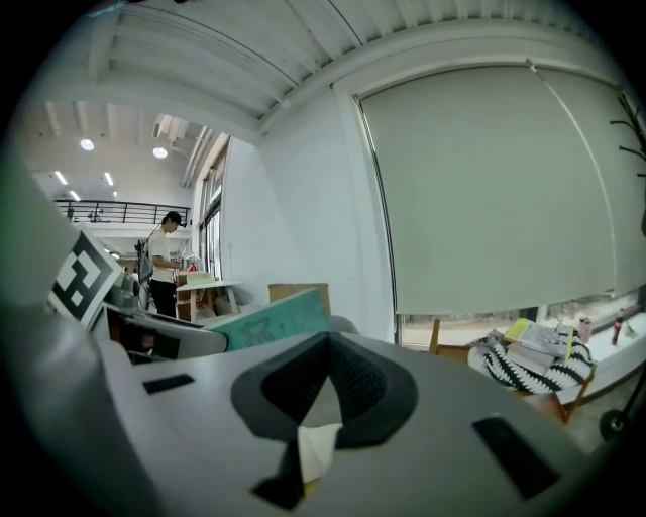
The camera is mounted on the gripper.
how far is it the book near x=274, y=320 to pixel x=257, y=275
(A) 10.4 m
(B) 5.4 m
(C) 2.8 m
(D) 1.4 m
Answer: (D)
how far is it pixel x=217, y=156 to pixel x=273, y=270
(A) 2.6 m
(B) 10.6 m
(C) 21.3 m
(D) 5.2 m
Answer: (D)
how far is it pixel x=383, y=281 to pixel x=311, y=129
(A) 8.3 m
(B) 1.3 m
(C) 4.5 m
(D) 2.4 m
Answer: (B)
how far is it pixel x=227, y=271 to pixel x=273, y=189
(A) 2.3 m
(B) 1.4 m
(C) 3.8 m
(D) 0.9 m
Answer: (B)
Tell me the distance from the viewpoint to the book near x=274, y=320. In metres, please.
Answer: 0.2 m
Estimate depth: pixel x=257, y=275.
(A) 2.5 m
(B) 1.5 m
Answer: (B)
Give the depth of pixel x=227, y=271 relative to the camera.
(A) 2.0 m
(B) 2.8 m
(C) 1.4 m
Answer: (A)
